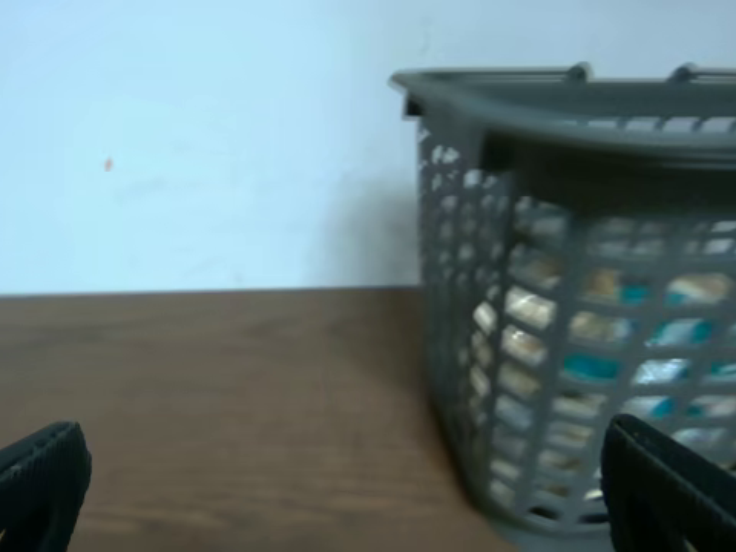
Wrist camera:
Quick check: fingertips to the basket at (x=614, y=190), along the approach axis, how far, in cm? About 10.8 centimeters.
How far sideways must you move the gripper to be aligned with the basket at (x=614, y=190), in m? 0.109 meters right, approximately.
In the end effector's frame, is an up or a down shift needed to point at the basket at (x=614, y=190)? You'd move up.
